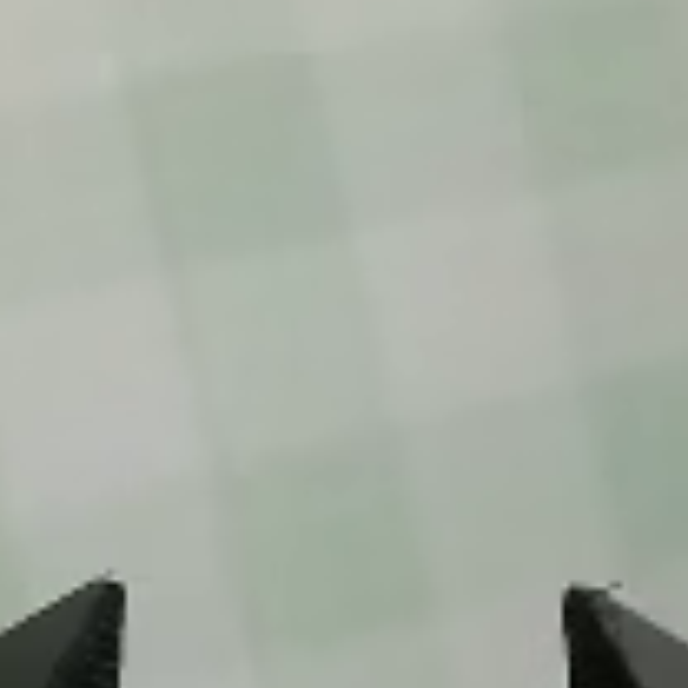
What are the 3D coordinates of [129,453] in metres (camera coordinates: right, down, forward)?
(-0.043, 0.022, 0.320)

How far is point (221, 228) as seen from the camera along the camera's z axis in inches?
12.81

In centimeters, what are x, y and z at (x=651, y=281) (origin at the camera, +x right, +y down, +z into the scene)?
(6.5, -1.3, 33.5)

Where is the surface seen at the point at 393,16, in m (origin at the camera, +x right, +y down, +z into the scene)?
(0.010, -0.068, 0.332)

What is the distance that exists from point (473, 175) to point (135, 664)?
0.12 meters

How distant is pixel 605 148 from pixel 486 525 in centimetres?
8.3

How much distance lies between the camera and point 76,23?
32.4 centimetres

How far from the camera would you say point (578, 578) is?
32.8 cm

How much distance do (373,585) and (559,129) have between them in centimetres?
10.3

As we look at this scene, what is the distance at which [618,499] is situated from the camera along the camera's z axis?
0.33 meters

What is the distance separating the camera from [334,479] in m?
0.32

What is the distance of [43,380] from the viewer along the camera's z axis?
31.9 cm

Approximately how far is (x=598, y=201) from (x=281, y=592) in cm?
10.5

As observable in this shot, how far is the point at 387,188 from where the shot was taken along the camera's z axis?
1.083 feet

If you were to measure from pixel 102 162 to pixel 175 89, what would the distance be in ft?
0.07

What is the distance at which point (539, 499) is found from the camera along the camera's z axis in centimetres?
32.8

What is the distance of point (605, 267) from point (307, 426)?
7.1 cm

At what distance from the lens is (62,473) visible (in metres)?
0.32
